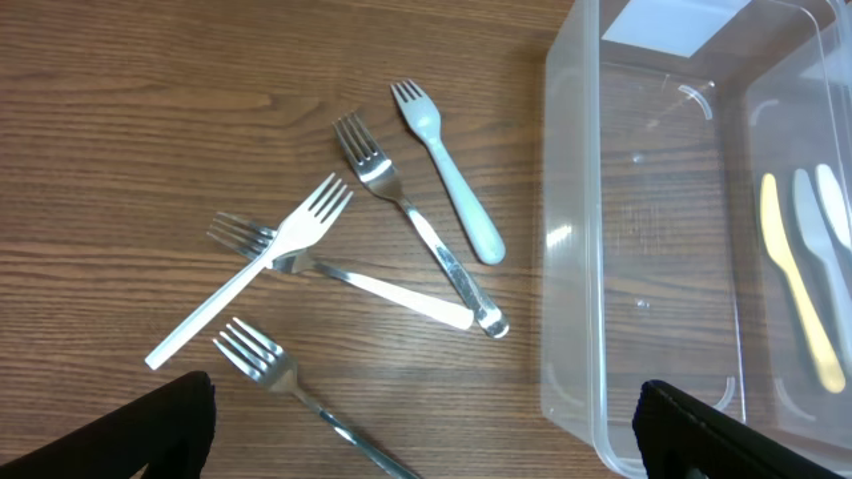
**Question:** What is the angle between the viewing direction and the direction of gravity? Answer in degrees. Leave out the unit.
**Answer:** 16

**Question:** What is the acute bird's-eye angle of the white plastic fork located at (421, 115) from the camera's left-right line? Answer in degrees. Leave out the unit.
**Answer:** 62

